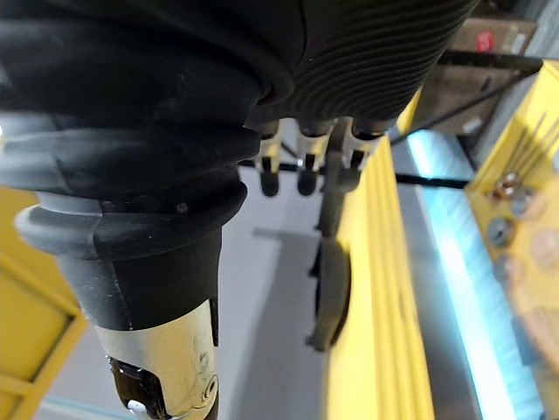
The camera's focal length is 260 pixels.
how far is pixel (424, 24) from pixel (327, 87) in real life 2.8 centimetres
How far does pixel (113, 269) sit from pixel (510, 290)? 79.2 centimetres
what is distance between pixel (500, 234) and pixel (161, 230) 82.8 centimetres
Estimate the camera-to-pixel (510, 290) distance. 58.9 centimetres
